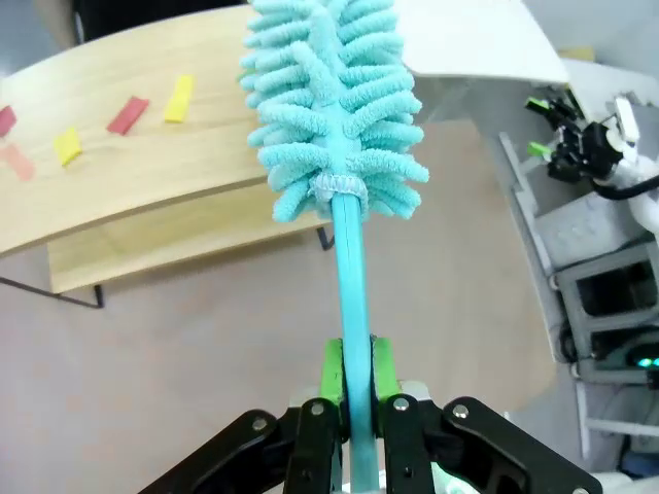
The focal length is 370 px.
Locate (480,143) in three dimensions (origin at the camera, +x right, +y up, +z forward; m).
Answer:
(0.323, 0.240, 0.754)

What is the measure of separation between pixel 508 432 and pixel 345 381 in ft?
0.187

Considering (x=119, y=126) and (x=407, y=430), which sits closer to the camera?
(x=407, y=430)

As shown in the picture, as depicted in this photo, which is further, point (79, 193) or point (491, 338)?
point (491, 338)

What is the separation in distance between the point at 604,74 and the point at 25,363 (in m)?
2.452

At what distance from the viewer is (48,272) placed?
0.520 meters

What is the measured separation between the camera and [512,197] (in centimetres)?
190.8

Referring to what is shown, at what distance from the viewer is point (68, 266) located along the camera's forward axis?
389mm

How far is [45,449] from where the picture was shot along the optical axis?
0.448 m

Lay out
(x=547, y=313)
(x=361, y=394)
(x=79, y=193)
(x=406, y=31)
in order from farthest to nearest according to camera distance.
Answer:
(x=547, y=313)
(x=406, y=31)
(x=79, y=193)
(x=361, y=394)

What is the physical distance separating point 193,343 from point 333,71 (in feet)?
1.725

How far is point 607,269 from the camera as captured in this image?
55.82 inches

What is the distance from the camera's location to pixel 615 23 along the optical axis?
4.988 feet

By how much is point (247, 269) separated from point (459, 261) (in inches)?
15.24

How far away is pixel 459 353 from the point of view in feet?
2.101

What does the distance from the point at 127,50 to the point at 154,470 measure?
59.5cm

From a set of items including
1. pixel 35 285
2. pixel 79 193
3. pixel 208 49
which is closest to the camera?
pixel 79 193

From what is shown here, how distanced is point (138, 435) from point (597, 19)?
278.3 centimetres

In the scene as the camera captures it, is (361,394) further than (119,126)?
No

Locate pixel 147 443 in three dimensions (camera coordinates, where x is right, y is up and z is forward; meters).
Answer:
(-0.300, -0.308, 0.500)

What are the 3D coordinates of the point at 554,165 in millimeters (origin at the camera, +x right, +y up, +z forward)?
(339, 134, 492)

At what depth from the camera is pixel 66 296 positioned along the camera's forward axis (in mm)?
521

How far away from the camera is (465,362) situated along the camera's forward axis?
63.9 cm
